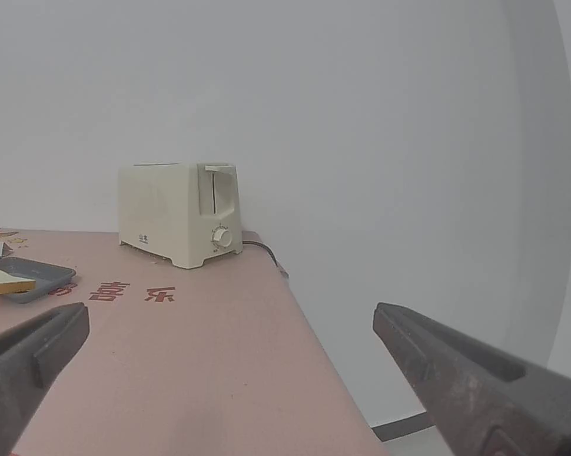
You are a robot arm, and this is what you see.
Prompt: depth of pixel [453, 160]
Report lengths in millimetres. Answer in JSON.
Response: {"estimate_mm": 495}

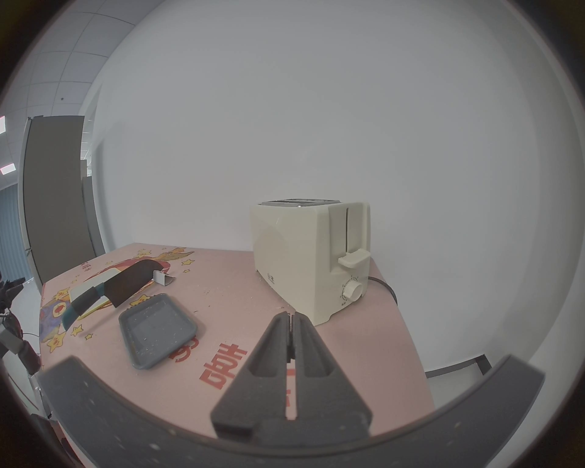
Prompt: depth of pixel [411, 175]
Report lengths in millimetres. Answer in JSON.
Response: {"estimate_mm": 347}

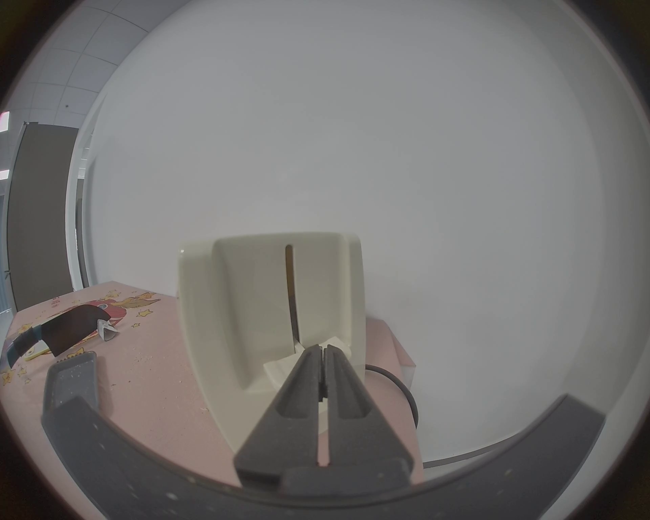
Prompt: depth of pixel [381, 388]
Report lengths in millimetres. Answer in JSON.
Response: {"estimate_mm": 157}

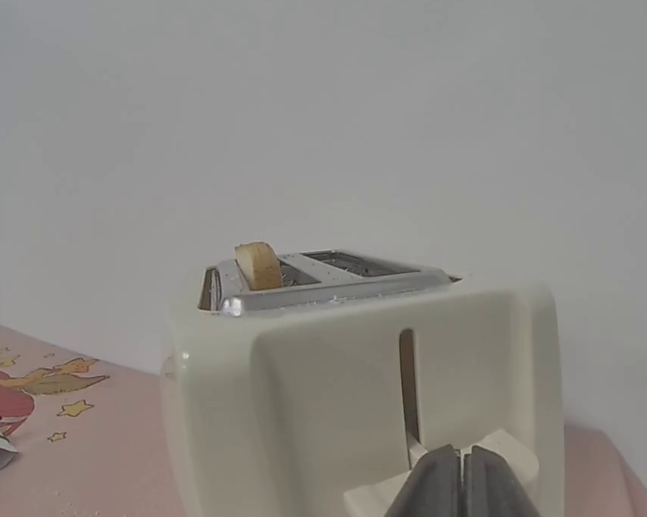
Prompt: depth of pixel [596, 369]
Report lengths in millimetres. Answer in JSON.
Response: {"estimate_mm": 264}

